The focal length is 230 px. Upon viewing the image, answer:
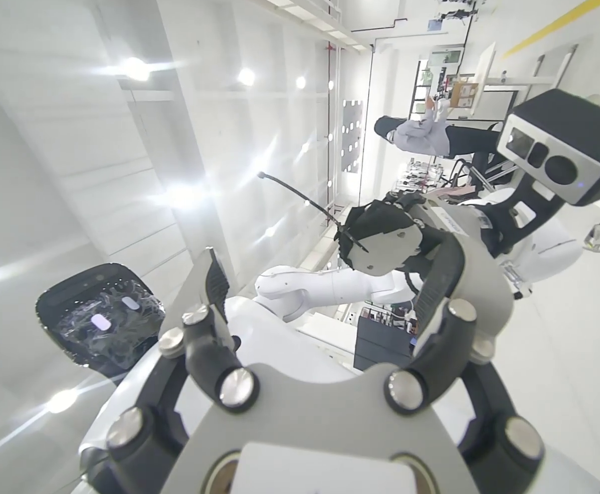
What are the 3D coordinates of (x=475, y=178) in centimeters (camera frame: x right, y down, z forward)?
(187.9, -74.0, 211.4)

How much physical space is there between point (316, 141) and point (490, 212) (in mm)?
6697

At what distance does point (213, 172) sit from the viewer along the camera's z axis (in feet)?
13.604

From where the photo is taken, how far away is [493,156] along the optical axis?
198.6 centimetres

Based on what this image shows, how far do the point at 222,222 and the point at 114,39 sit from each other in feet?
9.565

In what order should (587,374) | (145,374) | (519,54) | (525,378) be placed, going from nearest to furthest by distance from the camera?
(145,374) < (587,374) < (525,378) < (519,54)

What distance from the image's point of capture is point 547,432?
1.174m

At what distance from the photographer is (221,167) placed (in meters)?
4.227

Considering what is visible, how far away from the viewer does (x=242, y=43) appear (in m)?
3.879

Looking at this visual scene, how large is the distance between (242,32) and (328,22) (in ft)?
6.948

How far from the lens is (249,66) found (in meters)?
4.075

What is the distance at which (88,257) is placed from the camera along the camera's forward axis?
12.752 ft

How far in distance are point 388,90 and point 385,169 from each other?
6.764 feet

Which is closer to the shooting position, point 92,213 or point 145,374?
point 145,374

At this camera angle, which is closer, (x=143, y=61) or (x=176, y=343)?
(x=176, y=343)

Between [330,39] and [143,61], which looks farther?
[330,39]

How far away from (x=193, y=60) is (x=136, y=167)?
1895 mm

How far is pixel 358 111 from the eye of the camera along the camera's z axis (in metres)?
6.097

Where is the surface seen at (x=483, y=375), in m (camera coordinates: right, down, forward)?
(0.058, 0.040, 0.067)

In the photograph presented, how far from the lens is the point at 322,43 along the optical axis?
5.317m

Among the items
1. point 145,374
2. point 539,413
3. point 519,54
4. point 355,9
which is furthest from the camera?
point 355,9

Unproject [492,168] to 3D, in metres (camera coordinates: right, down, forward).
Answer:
(1.988, -0.814, 2.022)

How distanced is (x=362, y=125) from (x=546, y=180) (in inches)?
286.46
